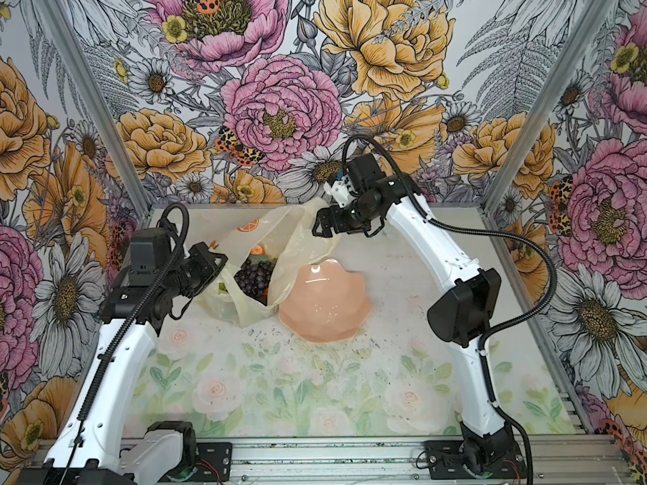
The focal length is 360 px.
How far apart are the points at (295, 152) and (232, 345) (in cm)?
59.9
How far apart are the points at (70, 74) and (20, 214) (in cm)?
39.2
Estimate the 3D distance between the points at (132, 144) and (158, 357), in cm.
63.2
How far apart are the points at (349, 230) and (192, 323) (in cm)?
49.4
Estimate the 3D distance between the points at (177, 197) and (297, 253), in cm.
58.1
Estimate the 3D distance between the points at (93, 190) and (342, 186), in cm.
68.0
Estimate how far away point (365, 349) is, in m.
0.917
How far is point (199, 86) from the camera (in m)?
0.967
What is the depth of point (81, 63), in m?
0.894
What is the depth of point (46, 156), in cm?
80.5
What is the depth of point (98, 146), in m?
1.019
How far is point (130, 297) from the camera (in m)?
0.527
